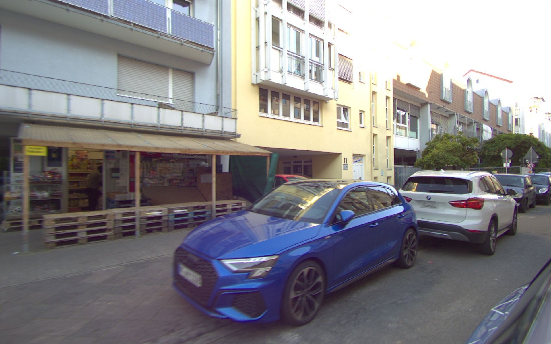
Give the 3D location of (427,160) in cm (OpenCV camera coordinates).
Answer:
(919, -49, 1679)

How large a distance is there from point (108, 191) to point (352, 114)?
45.0ft

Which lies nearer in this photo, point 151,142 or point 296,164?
point 151,142

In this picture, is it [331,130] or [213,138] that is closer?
[213,138]

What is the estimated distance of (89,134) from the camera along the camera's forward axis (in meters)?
7.16

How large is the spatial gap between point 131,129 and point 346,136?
39.5 ft

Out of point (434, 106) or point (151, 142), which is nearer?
point (151, 142)

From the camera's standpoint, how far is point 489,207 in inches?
208

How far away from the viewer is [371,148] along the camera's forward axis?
18759 millimetres

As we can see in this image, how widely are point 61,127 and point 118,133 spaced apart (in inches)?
51.7

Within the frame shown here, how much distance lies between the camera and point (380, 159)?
19.4 meters

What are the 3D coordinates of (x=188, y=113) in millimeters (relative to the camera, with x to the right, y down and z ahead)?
(-2780, -1779, 9569)

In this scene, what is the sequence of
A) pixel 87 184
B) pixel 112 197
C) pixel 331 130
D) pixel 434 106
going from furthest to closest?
1. pixel 434 106
2. pixel 331 130
3. pixel 87 184
4. pixel 112 197

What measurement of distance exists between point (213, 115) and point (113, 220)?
503 centimetres

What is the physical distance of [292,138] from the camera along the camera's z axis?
14.1 m

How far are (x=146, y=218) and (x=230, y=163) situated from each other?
15.0ft

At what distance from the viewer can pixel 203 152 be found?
774 cm

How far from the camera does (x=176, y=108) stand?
10500 millimetres

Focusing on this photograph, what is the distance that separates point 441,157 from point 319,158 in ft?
22.5

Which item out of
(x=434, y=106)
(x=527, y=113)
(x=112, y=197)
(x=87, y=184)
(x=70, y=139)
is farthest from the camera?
(x=527, y=113)

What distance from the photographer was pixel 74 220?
5.89m

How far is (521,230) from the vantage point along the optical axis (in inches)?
300

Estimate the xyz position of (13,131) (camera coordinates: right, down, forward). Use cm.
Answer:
(-623, -87, 688)
